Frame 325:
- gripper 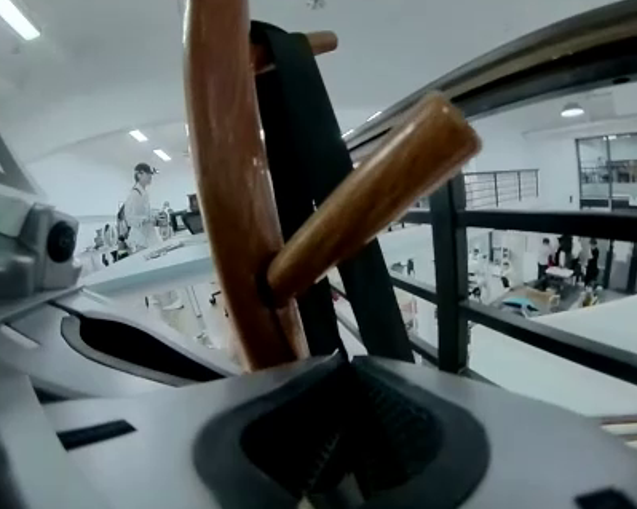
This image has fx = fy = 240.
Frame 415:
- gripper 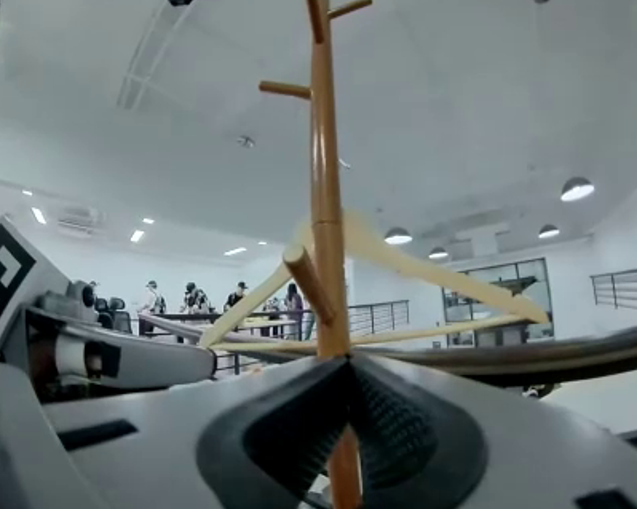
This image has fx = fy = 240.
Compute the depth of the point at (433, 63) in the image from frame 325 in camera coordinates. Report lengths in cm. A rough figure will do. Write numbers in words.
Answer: Two hundred sixty-eight centimetres
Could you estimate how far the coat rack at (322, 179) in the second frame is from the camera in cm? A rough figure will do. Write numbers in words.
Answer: Twenty-four centimetres
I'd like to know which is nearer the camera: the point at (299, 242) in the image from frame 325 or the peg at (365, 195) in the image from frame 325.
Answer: The peg at (365, 195) in the image from frame 325
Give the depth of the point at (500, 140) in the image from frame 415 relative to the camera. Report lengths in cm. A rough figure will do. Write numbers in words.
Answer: Two hundred fifty-three centimetres
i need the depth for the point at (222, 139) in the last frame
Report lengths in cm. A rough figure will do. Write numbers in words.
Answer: Two hundred seventy-four centimetres
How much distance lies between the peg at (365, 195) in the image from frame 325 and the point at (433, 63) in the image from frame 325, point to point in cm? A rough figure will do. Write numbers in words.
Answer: Four hundred nineteen centimetres
